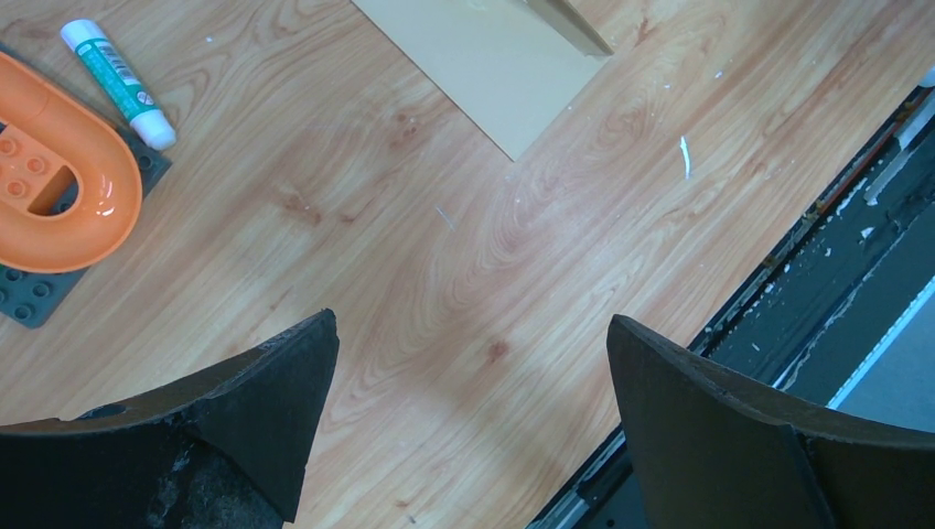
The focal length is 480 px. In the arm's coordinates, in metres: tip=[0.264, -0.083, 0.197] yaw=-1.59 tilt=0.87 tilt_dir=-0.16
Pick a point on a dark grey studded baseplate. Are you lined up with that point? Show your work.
Dark grey studded baseplate: pixel (33, 292)
Where the gripper would land if lowered vertically: (426, 283)
Error right in the image ≈ -0.232 m
Error up in the image ≈ -0.004 m
Image right, in the arm's axes = (cos(yaw), sin(yaw)) = (cos(-1.59), sin(-1.59)) = (-0.019, -1.000)
Image up, in the arm's axes = (-sin(yaw), cos(yaw)) = (1.000, -0.019)
Move = error right * image right + error up * image up = -0.232 * (-0.019, -1.000) + (-0.004) * (1.000, -0.019) = (0.000, 0.232) m
New position = tip + move = (0.264, -0.083) + (0.000, 0.232) = (0.264, 0.149) m
Length of the move = sqrt(0.000^2 + 0.232^2) = 0.232 m
Lined up (within 0.02 m)? 0.232 >= 0.02, so no
